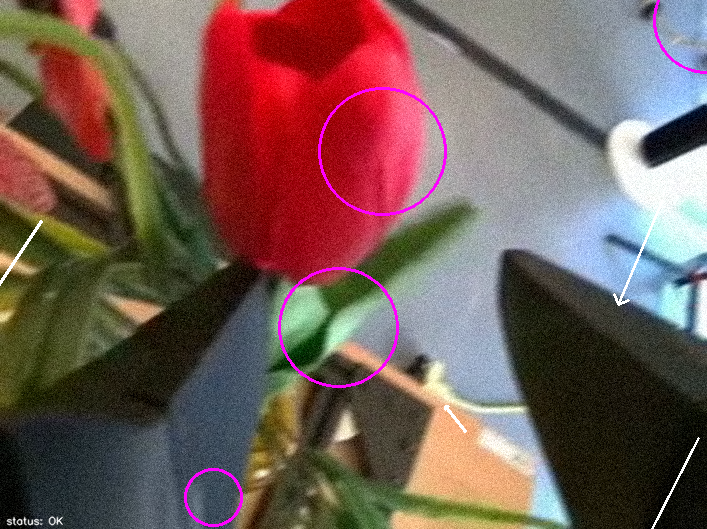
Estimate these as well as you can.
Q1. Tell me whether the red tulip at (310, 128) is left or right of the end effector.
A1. left

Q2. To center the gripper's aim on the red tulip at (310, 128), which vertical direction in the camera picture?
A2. up

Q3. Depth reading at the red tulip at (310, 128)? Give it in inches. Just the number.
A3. 4

